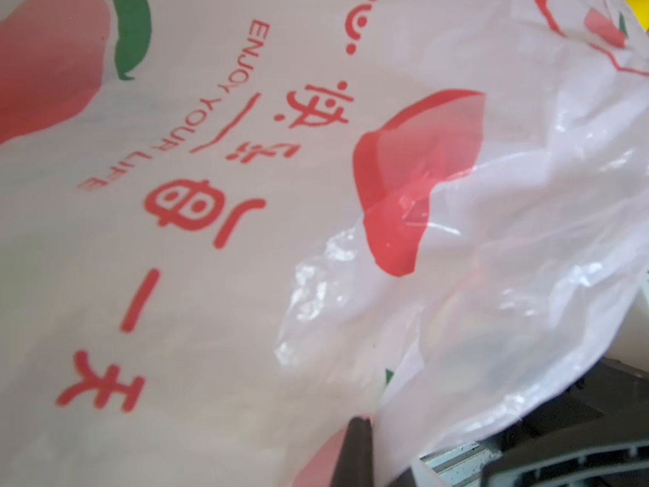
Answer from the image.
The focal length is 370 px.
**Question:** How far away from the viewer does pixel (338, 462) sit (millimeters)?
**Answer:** 80 millimeters.

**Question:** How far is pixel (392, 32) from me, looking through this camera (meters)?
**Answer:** 0.118 meters.

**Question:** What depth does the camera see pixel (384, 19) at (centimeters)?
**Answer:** 12.1 centimeters.

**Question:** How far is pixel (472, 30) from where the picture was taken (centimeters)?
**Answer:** 10.6 centimeters.

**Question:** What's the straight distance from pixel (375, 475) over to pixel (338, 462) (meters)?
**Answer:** 0.010 meters.

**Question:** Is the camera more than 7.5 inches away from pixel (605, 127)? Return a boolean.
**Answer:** False

